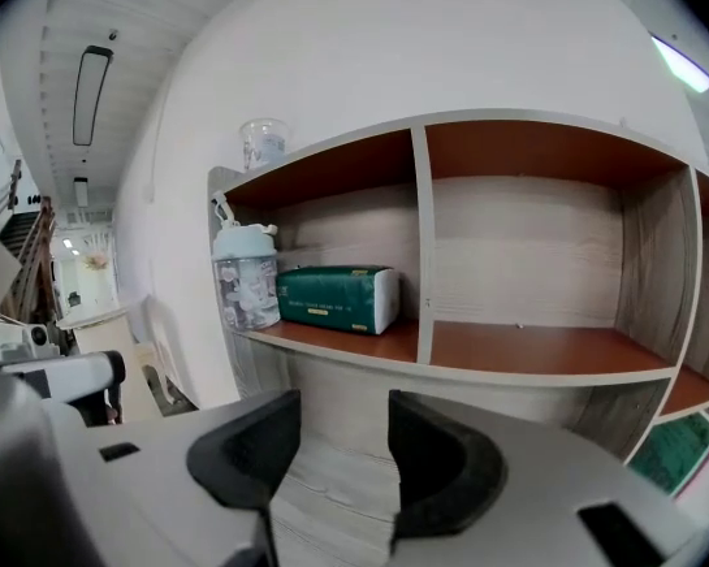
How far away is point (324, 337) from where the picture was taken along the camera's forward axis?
0.761 feet

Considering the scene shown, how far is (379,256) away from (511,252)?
0.186m

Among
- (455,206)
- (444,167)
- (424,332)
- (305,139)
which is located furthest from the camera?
(305,139)

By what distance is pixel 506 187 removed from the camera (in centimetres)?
21.3

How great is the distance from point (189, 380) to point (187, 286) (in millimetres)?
595

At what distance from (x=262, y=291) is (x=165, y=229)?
0.848m

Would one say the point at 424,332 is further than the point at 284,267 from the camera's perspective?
No

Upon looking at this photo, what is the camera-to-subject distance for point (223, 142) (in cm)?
42.2

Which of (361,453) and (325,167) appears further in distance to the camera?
(361,453)

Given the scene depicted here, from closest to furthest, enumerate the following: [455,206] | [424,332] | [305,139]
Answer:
1. [424,332]
2. [455,206]
3. [305,139]

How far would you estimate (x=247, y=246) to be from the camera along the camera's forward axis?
0.233m

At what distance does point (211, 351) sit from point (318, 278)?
629mm

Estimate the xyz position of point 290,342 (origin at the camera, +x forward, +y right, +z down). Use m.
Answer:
(0.224, -0.077, 0.072)

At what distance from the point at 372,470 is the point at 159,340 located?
1.503 meters

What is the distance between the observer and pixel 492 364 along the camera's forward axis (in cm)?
15.1

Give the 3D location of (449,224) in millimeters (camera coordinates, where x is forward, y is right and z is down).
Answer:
(253, 130, -81)

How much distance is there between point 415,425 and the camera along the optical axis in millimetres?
68

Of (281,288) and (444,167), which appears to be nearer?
(444,167)

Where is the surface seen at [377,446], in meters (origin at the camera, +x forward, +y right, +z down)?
(0.349, 0.057, 0.355)

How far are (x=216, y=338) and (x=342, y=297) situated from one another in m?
0.566

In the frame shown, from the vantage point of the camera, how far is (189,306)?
1.999ft

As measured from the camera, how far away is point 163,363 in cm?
100.0

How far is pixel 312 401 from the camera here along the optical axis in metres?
0.399
